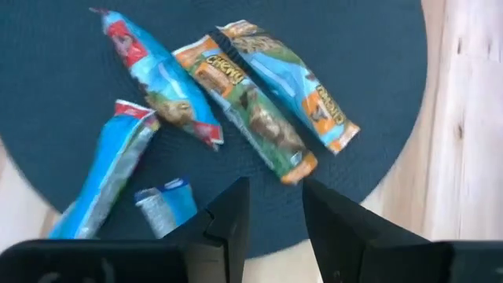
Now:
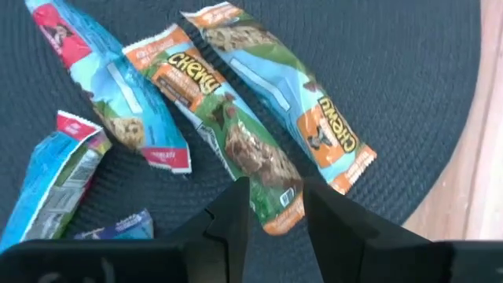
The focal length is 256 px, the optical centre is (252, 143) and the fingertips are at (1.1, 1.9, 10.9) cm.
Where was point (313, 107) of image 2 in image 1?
[312, 92]
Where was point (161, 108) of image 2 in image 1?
[200, 96]
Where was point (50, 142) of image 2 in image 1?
[115, 122]
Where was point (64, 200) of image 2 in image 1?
[124, 167]
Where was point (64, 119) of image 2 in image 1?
[121, 106]
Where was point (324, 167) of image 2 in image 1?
[323, 134]
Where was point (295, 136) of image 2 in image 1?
[299, 114]
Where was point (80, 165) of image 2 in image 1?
[139, 138]
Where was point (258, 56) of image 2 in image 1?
[271, 56]
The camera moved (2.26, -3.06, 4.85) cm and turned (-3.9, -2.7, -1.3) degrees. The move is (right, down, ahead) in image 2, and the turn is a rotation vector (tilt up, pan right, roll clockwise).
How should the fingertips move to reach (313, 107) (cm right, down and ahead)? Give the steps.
Same point in image 1: (312, 92)
Lens distortion: small
Corrected for the turn = (312, 92) rotated by (3.9, 2.7, 1.3) degrees = (327, 74)
Disparity in y = 74 - 107 = -33 px
Pixels from centre = 74 - 143 = -69 px
Depth = (focal length · move down - pixels from centre · move ahead) / disparity = (256 · (-3.06) - (-69) · 4.85) / (-33) = (-783.36 - (-334.65)) / (-33) = -448.71 / (-33) = 13.6 cm
Right of the camera = (x - centre x) · depth / focal length = (313 - 252) · 13.6 / 256 = 3.2 cm
Down from the camera = (y - centre y) · depth / focal length = (107 - 143) · 13.6 / 256 = -1.9 cm
From the fingertips = (right, down, depth) - fingertips = (3.2, -1.9, 13.6) - (1.1, 1.9, 10.9) = (2.1, -3.8, 2.7) cm
Between the fingers? no
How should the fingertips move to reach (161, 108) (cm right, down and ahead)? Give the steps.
Same point in image 1: (200, 96)
Lens distortion: small
Corrected for the turn = (200, 96) rotated by (3.9, 2.7, 1.3) degrees = (213, 77)
Disparity in x = 213 - 161 = 52 px
Pixels from centre = 213 - 252 = -39 px
Depth = (focal length · move right - pixels from centre · move ahead) / disparity = (256 · 2.26 - (-39) · 4.85) / 52 = (578.56 - (-189.15)) / 52 = 767.71 / 52 = 14.8 cm
Right of the camera = (x - centre x) · depth / focal length = (161 - 252) · 14.8 / 256 = -5.3 cm
Down from the camera = (y - centre y) · depth / focal length = (108 - 143) · 14.8 / 256 = -2.0 cm
From the fingertips = (right, down, depth) - fingertips = (-5.3, -2.0, 14.8) - (1.1, 1.9, 10.9) = (-6.4, -3.9, 3.9) cm
Between the fingers? no
